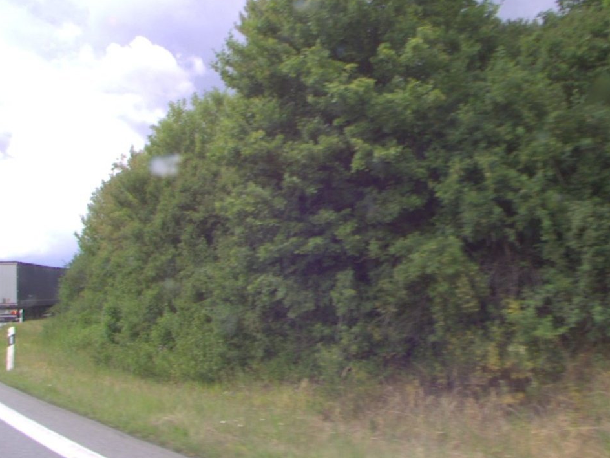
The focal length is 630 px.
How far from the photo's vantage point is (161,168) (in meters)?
18.5

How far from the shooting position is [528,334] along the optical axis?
8.27m

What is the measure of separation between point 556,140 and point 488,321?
8.86 feet

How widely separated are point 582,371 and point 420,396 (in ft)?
7.13

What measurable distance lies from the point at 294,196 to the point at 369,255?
67.7 inches

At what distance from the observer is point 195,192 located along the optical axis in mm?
14997

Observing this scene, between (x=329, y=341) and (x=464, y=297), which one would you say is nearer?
(x=464, y=297)

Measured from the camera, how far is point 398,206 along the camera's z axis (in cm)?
1011

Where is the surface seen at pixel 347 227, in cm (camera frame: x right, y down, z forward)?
(72, -2, 1056)

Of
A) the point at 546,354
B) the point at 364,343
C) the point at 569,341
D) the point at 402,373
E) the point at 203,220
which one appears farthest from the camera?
the point at 203,220

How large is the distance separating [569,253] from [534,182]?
1179mm

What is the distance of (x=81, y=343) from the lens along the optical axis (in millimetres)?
20080

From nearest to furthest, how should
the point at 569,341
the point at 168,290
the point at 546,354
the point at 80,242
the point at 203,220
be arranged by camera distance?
the point at 546,354 < the point at 569,341 < the point at 203,220 < the point at 168,290 < the point at 80,242

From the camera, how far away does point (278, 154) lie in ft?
36.4

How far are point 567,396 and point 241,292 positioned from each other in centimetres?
660

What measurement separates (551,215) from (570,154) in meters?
0.88

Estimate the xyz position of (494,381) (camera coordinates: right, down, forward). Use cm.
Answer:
(267, 205, 870)

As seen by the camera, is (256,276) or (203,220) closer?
(256,276)

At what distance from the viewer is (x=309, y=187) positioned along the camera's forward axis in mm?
10999

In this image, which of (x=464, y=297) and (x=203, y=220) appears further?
(x=203, y=220)

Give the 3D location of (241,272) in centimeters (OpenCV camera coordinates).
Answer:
(-128, 86, 1289)

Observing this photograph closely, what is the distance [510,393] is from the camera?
27.0 ft

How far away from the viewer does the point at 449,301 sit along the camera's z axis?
921 centimetres
